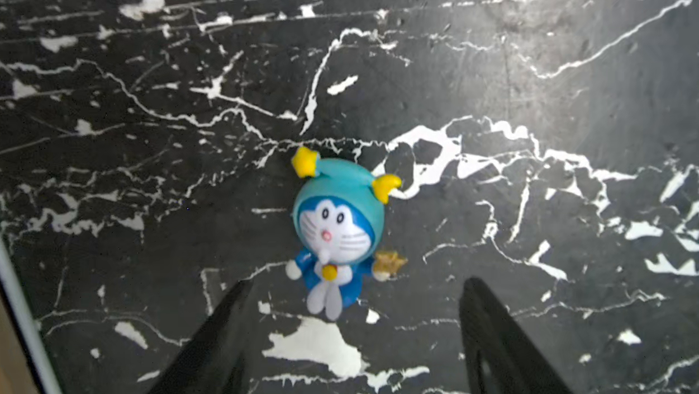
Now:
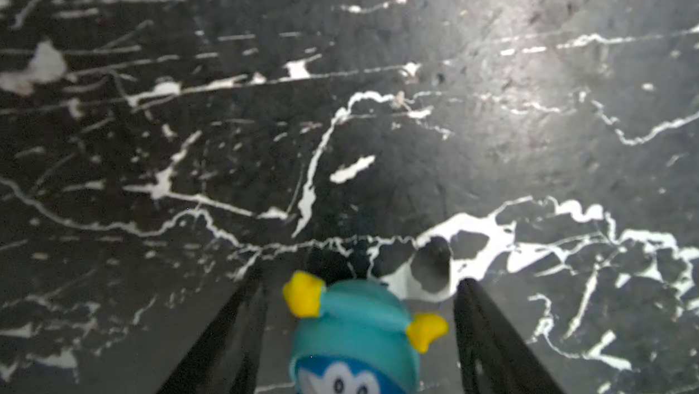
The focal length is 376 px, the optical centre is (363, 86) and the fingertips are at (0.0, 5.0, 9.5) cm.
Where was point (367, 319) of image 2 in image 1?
[347, 175]
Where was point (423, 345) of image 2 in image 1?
[384, 195]
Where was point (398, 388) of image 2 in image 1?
[367, 222]
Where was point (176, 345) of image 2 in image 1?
[214, 217]
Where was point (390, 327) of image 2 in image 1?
[361, 181]
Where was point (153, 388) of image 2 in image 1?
[194, 254]
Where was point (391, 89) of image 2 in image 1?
[369, 27]
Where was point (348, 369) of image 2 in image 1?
[332, 202]
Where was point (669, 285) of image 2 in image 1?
[589, 201]
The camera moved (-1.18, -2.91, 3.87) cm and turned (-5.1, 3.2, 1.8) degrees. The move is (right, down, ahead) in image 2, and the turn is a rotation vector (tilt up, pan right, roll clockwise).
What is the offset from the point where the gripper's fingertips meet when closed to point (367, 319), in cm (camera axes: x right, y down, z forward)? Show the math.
In image 1: (347, 175)
Lens distortion: small
Without the rotation = (347, 175) rotated by (5.1, -3.2, -1.8) degrees = (329, 141)
Shift in y = 141 - 319 = -178 px
Pixels from centre = 141 - 86 = 55 px
Depth = (focal length * move down - pixels from centre * move ahead) / shift = (376 * (-2.91) - 55 * 3.87) / (-178) = (-1094.16 - 212.85) / (-178) = -1307.01 / (-178) = 7.3 cm
Right of the camera ≈ 0.1 cm
Down from the camera ≈ 4.2 cm
From the fingertips = (right, down, depth) - fingertips = (0.1, 4.2, 7.3) - (0.0, 5.0, 9.5) = (0.1, -0.8, -2.2) cm
Is that point where the fingertips would close? maybe
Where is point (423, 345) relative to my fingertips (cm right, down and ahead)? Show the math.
In image 1: (384, 195)
Lens distortion: small
Without the rotation = (384, 195) rotated by (5.1, -3.2, -1.8) degrees = (366, 159)
Shift in y = 159 - 345 = -186 px
Pixels from centre = 159 - 86 = 73 px
Depth = (focal length * move down - pixels from centre * move ahead) / shift = (376 * (-2.91) - 73 * 3.87) / (-186) = (-1094.16 - 282.51) / (-186) = -1376.67 / (-186) = 7.4 cm
Right of the camera ≈ 1.2 cm
Down from the camera ≈ 4.8 cm
From the fingertips = (right, down, depth) - fingertips = (1.2, 4.8, 7.4) - (0.0, 5.0, 9.5) = (1.2, -0.2, -2.1) cm
Is that point where the fingertips would close? maybe
